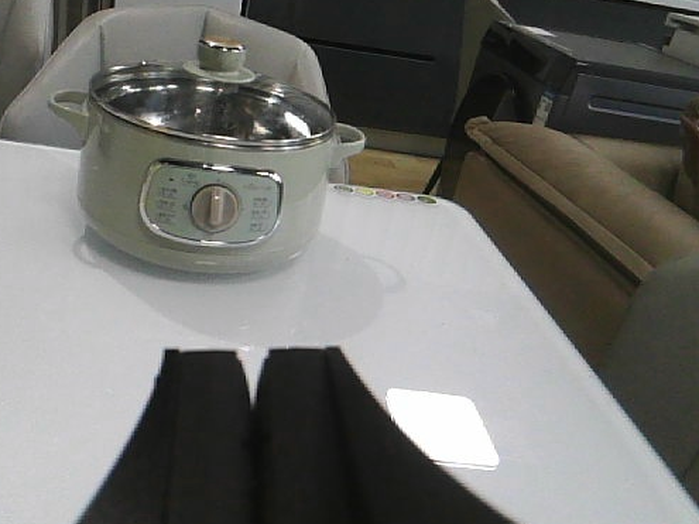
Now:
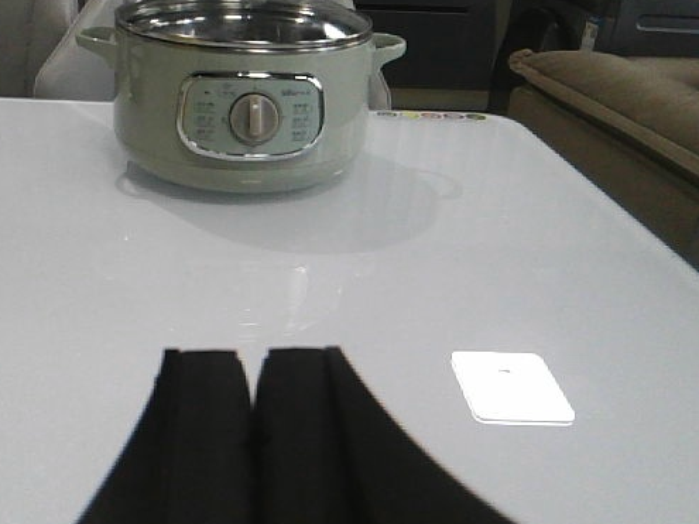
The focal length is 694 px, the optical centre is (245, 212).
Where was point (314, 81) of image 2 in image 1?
[275, 177]
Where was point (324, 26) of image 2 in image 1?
[290, 116]
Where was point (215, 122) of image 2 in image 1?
[176, 207]
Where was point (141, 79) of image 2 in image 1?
[109, 156]
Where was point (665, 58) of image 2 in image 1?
[611, 139]
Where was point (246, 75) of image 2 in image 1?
[210, 167]
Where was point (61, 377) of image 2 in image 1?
[0, 474]
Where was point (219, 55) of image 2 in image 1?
[186, 146]
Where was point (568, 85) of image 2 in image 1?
[518, 158]
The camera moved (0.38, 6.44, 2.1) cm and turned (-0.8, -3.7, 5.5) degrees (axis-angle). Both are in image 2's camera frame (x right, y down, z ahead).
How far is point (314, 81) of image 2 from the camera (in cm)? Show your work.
Match in image 1: (275, 177)
Lens distortion: small
With the camera's turn undone = (275, 177) rotated by (0.8, 3.7, -5.5) degrees = (316, 162)
Disparity in y = 162 - 81 = 81 px
Pixels from centre = 162 - 212 = -50 px
Depth = (focal length × move down - pixels from centre × move ahead) / disparity = (694 × 6.44 - (-50) × 2.1) / 81 = (4469.36 - (-105)) / 81 = 4574.36 / 81 = 56.5 cm
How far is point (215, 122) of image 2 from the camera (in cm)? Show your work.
Match in image 1: (176, 207)
Lens distortion: small
With the camera's turn undone = (176, 207) rotated by (0.8, 3.7, -5.5) degrees = (220, 202)
Disparity in y = 202 - 122 = 80 px
Pixels from centre = 202 - 212 = -10 px
Depth = (focal length × move down - pixels from centre × move ahead) / disparity = (694 × 6.44 - (-10) × 2.1) / 80 = (4469.36 - (-21)) / 80 = 4490.36 / 80 = 56.1 cm
